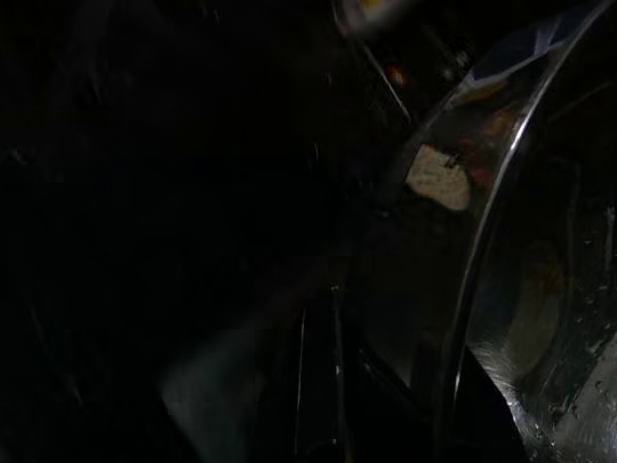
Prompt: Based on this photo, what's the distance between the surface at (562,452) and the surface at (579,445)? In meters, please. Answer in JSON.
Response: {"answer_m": 0.006}

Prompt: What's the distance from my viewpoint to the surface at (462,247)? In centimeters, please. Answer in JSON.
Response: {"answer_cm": 6.6}

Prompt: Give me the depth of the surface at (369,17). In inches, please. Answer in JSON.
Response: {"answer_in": 21.2}

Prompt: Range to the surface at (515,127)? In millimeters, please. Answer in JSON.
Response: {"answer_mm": 64}

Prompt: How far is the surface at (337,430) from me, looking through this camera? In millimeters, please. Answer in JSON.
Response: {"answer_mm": 67}

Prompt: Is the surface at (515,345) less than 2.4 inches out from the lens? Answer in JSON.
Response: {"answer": false}

